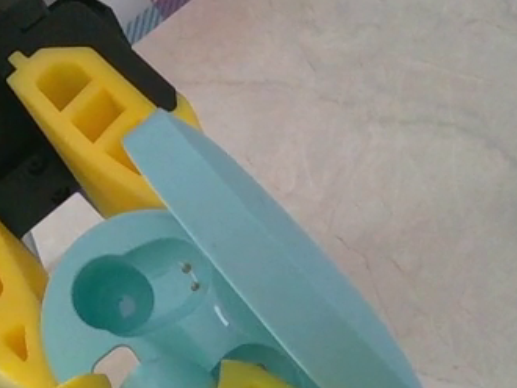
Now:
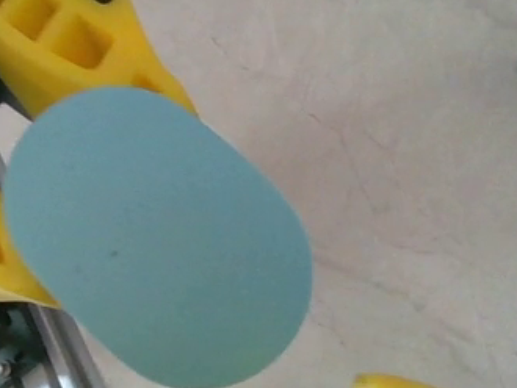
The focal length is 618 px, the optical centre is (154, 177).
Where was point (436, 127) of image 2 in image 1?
[457, 258]
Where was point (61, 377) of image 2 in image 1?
out of view
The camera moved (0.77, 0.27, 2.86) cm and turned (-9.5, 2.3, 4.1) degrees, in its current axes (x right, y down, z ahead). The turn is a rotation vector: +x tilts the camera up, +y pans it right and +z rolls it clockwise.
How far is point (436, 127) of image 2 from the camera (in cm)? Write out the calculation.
Match in image 1: (457, 258)
Lens distortion: small
Without the rotation = (457, 258) rotated by (9.5, -2.3, -4.1) degrees = (427, 134)
Shift in x = 427 - 436 = -9 px, too small to triangulate
Depth by eye ≈ 38.0 cm
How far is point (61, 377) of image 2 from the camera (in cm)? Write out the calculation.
Match in image 1: out of view, so can't triangulate
Depth by eye ≈ 45.0 cm
